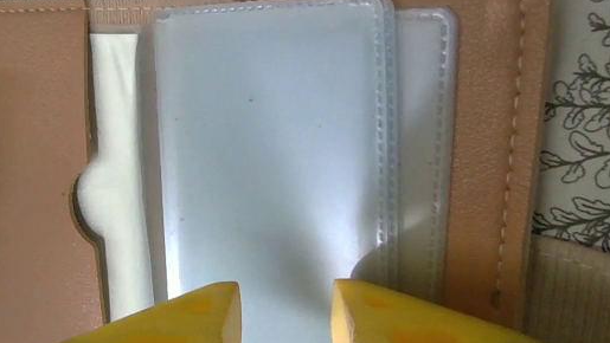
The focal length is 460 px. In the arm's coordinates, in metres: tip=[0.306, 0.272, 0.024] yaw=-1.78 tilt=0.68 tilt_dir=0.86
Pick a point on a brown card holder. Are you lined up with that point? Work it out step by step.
Brown card holder: at (12, 260)
Spot straight below the gripper: (304, 292)
Error right in the picture ≈ -0.088 m
Error up in the picture ≈ -0.006 m, ignoring height (the point only appears above the landing spot because of the viewpoint)
Picture right, in the arm's axes = (cos(yaw), sin(yaw)) = (cos(-1.78), sin(-1.78)) = (-0.208, -0.978)
Picture up, in the arm's axes = (-sin(yaw), cos(yaw)) = (0.978, -0.208)
Move = error right * picture right + error up * picture up = -0.088 * (-0.208, -0.978) + (-0.006) * (0.978, -0.208) = (0.012, 0.087) m
New position = tip + move = (0.306, 0.272) + (0.012, 0.087) = (0.318, 0.359) m
Distance to move = sqrt(0.012^2 + 0.087^2) = 0.088 m
Lined up (within 0.02 m)? 0.088 >= 0.02, so no
